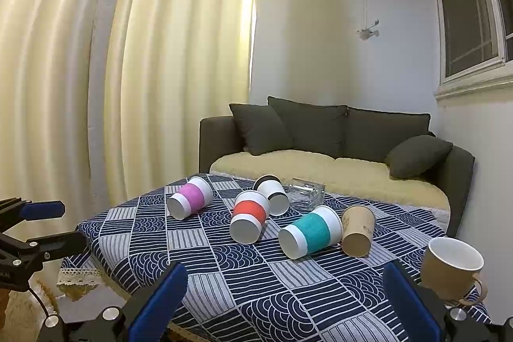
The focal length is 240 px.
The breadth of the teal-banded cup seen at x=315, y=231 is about 6 centimeters.
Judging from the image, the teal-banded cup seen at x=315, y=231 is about 11 centimeters long.
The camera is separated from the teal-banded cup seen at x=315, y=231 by 38 centimeters.
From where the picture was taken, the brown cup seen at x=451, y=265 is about 25 centimeters away.
